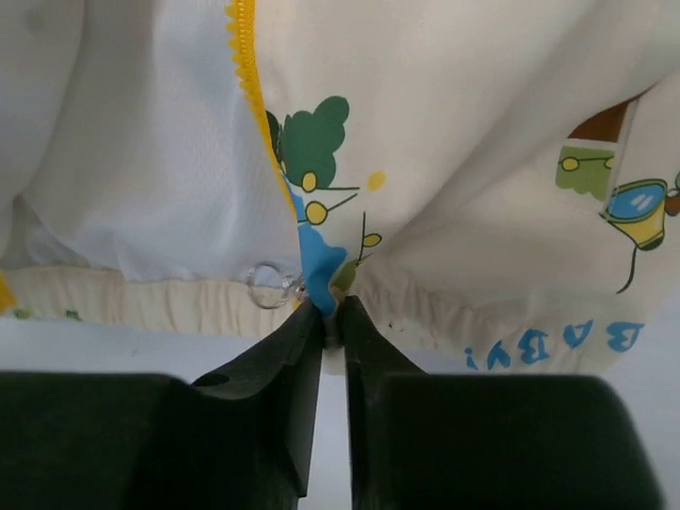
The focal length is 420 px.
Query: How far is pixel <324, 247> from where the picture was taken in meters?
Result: Depth: 0.115 m.
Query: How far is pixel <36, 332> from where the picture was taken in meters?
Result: Depth: 0.227 m.
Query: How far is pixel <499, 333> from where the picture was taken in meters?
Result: Depth: 0.168 m.
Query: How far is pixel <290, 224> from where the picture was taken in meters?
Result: Depth: 0.155 m.
